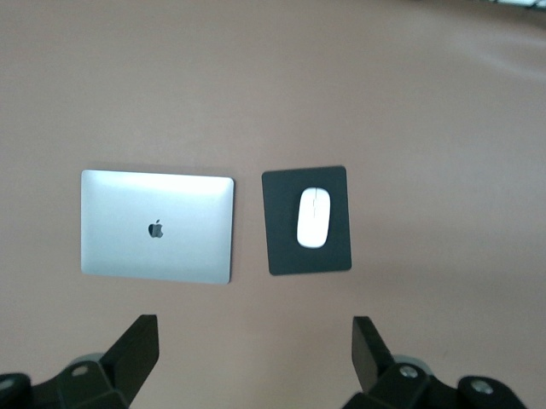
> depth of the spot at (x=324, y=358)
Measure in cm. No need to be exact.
67
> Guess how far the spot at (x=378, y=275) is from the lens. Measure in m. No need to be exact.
0.66
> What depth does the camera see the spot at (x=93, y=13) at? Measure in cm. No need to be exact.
63
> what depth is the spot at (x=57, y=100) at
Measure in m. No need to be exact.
0.65
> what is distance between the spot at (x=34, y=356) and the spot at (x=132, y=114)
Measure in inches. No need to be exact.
22
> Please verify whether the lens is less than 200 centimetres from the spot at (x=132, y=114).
yep
